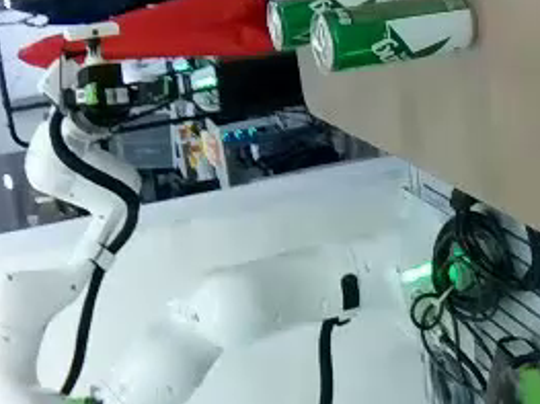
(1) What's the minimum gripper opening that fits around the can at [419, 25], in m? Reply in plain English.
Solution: The physical width of the can at [419, 25] comes out to 0.049 meters.
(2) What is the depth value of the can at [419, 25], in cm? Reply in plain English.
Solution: In this image, the depth of the can at [419, 25] is roughly 60.1 centimeters.
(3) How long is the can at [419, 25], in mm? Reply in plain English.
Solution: The span of the can at [419, 25] along its longest direction is 138 millimeters.
